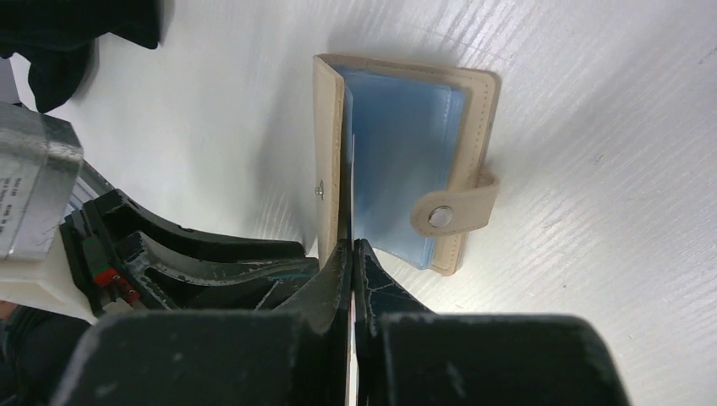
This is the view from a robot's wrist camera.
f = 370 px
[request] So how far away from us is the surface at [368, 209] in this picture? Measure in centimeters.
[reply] Approx. 20.4 centimeters
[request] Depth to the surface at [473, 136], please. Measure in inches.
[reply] Approx. 6.2 inches
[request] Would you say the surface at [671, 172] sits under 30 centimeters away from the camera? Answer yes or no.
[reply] Yes
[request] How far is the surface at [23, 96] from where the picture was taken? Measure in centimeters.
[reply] Approx. 39.7 centimeters
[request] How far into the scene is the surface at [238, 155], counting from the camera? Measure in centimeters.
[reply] Approx. 24.9 centimeters
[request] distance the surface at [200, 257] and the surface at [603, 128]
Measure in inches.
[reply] Approx. 7.7 inches
